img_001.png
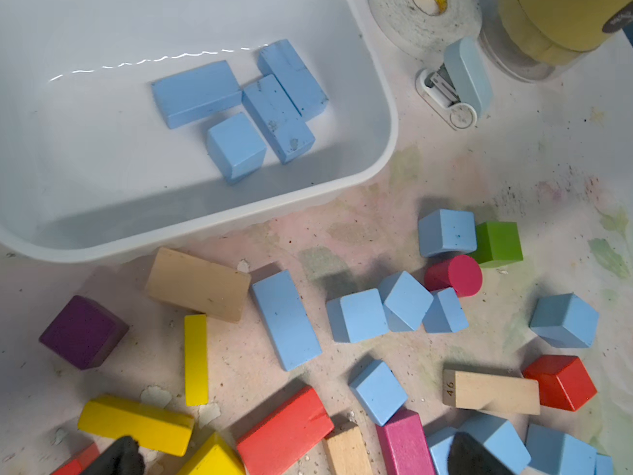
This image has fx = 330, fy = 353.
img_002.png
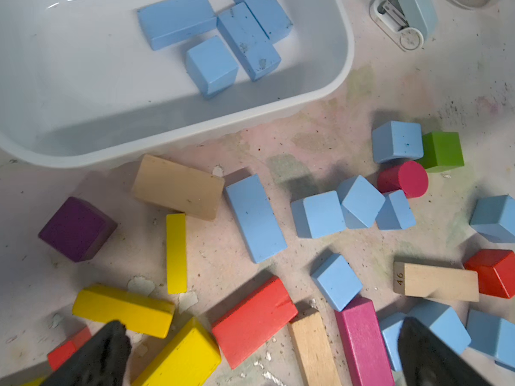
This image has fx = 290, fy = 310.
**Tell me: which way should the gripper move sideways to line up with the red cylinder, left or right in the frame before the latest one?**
Right.

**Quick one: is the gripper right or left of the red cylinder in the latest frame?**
Left.

